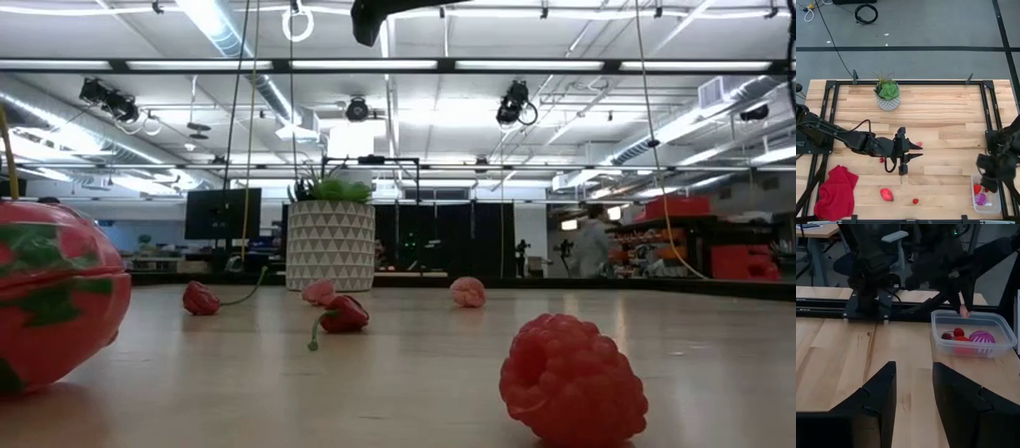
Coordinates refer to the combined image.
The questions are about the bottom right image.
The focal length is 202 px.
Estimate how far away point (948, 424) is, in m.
0.081
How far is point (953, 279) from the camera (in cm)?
34.7
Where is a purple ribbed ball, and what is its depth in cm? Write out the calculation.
Position in the image: (982, 338)
Opposite edges: (970, 335), (994, 337)
Span in pixels = sqrt((994 - 970)**2 + (337 - 335)**2) = 24 px
Actual span ~ 5.1 cm
Depth = focal length * actual span / span in pixels = 202 * 5.1 / 24 = 42.9 cm
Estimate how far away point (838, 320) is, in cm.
55.2
